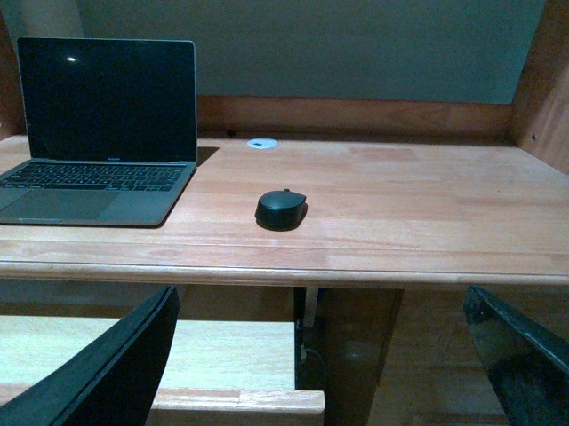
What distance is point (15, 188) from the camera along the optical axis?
51.5 cm

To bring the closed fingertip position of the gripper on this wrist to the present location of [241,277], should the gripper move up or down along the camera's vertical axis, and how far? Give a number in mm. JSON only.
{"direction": "down", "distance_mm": 40}

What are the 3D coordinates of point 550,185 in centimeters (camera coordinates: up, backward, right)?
(5.1, -56.8, 43.1)

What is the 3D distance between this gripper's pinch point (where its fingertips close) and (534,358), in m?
0.053

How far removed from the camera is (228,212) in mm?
476

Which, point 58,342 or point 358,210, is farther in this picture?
point 358,210

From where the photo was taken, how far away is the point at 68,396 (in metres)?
0.061

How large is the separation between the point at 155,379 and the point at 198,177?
1.691 ft

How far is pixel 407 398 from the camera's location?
500 millimetres

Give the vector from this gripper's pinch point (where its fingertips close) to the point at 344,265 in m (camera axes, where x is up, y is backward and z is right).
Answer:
(-0.029, -0.278, 0.056)

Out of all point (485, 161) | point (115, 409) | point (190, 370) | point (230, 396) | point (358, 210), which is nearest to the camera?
point (115, 409)

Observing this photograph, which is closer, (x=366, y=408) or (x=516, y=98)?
(x=366, y=408)

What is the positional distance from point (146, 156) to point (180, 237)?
10.52 inches

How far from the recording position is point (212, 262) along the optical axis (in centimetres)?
37.4

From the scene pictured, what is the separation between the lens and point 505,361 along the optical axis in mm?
84

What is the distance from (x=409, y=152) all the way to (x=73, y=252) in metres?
0.594

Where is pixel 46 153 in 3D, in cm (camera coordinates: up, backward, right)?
(11.2, -61.2, -41.6)

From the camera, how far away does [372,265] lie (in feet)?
1.244

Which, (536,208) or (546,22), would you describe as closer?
(536,208)

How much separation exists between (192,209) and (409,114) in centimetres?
54.7

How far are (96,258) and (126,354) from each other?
34.2 cm

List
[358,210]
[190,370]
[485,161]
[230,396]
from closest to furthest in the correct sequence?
[230,396], [190,370], [358,210], [485,161]

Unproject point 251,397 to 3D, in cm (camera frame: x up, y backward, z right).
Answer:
(-14.2, -27.7, -2.7)

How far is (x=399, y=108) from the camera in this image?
77.9cm

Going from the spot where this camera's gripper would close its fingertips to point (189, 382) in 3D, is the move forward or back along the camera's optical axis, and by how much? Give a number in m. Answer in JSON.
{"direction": "forward", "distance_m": 0.235}

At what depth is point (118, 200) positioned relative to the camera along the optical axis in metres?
0.486

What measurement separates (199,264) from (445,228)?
307 millimetres
